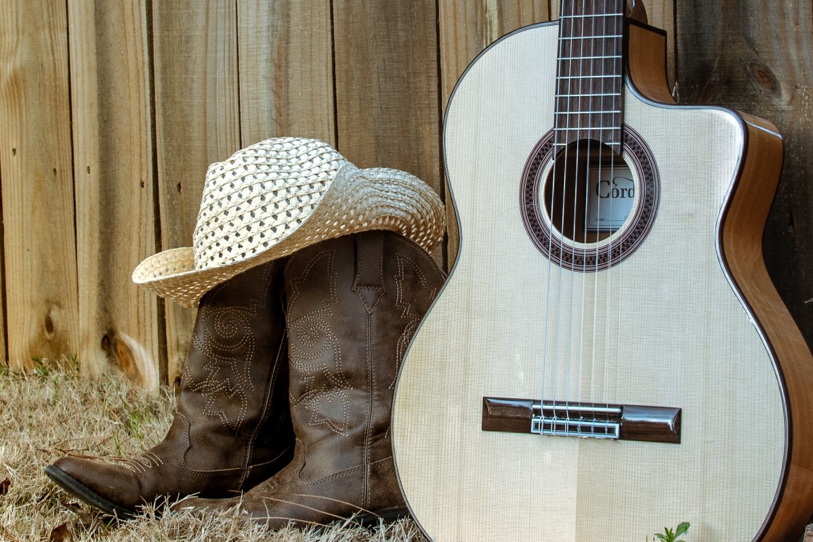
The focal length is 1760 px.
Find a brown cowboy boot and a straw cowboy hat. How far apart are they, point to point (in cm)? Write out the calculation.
Brown cowboy boot: pixel (343, 377), depth ≈ 176.3 cm
Straw cowboy hat: pixel (284, 212), depth ≈ 174.4 cm
Offset across the image ≈ 17.5 cm
Depth offset = 176.3 − 174.4 = 1.9 cm
Straight-line distance = √(offset across the image² + depth offset²) = √(17.5² + 1.9²) = 17.6 cm
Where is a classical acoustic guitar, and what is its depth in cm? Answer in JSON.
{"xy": [610, 225], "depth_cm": 165.6}
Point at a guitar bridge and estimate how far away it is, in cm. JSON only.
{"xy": [579, 420], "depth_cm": 158.6}
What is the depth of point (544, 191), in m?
1.650
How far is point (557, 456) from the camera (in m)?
1.593
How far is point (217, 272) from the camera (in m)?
1.766
